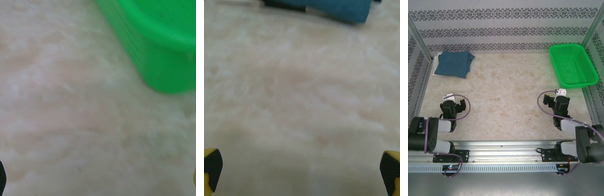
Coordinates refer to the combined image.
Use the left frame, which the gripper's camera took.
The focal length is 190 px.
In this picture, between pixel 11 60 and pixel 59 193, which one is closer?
pixel 59 193

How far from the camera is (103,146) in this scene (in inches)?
7.19

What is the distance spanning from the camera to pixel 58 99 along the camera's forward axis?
0.715ft

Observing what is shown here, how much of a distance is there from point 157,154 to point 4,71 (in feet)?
0.68

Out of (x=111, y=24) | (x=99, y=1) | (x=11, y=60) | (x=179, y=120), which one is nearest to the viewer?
(x=179, y=120)

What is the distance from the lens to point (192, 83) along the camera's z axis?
7.80 inches

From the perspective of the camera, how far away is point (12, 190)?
0.522ft

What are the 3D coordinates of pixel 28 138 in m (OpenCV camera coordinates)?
(-0.067, 0.040, 0.188)

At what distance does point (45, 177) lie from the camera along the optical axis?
0.17m

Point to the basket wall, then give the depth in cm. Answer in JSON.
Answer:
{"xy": [178, 68], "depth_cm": 17.0}

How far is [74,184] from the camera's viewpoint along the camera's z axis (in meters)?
0.16

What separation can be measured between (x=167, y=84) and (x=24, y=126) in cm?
15.2

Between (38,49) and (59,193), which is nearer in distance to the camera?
(59,193)

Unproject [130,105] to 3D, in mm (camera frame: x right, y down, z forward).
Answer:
(36, 8, 213)

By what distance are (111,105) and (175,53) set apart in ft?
0.29

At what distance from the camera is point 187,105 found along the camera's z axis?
21.1cm

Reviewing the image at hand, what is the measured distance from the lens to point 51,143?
0.18 metres

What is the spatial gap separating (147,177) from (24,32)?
268 mm
